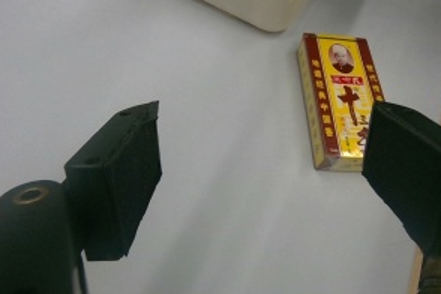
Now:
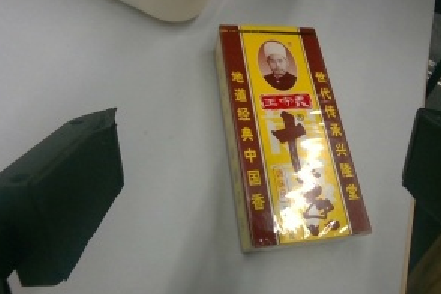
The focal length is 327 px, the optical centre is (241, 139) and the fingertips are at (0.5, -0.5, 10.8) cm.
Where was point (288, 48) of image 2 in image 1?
[348, 49]
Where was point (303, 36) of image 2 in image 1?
[358, 43]
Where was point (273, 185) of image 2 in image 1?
[338, 124]
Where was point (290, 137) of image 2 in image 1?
[349, 99]
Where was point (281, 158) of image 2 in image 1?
[343, 110]
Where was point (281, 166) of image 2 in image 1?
[343, 115]
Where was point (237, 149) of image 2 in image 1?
[315, 103]
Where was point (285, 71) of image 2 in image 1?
[346, 62]
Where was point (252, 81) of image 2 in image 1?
[325, 66]
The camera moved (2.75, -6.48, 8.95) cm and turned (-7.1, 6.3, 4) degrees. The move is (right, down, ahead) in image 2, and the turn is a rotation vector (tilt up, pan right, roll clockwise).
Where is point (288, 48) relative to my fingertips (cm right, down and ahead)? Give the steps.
Same point in image 1: (348, 49)
Lens distortion: small
Corrected for the turn = (348, 49) rotated by (7.1, -6.3, -4) degrees = (305, 1)
Parallax in y = 1 - 48 = -47 px
Pixels from centre = 1 - 139 = -138 px
Depth = (focal length · move down - pixels from centre · move ahead) / parallax = (327 · (-6.48) - (-138) · 8.95) / (-47) = (-2118.96 - (-1235.1)) / (-47) = -883.86 / (-47) = 18.8 cm
Right of the camera = (x - centre x) · depth / focal length = (288 - 241) · 18.8 / 327 = 2.7 cm
Down from the camera = (y - centre y) · depth / focal length = (48 - 139) · 18.8 / 327 = -5.2 cm
Offset = (right, down, depth) - fingertips = (2.7, -5.2, 18.8) - (0.5, -0.5, 10.8) = (2.2, -4.7, 8.0) cm
Between the fingers? no
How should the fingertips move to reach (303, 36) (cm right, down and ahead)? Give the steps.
Same point in image 1: (358, 43)
Lens distortion: small
Corrected for the turn = (358, 43) rotated by (7.1, -6.3, -4) degrees = (315, -6)
Parallax in y = -6 - 36 = -42 px
Pixels from centre = -6 - 139 = -145 px
Depth = (focal length · move down - pixels from centre · move ahead) / parallax = (327 · (-6.48) - (-145) · 8.95) / (-42) = (-2118.96 - (-1297.75)) / (-42) = -821.21 / (-42) = 19.6 cm
Right of the camera = (x - centre x) · depth / focal length = (303 - 241) · 19.6 / 327 = 3.7 cm
Down from the camera = (y - centre y) · depth / focal length = (36 - 139) · 19.6 / 327 = -6.2 cm
Offset = (right, down, depth) - fingertips = (3.7, -6.2, 19.6) - (0.5, -0.5, 10.8) = (3.2, -5.7, 8.8) cm
Between the fingers? no
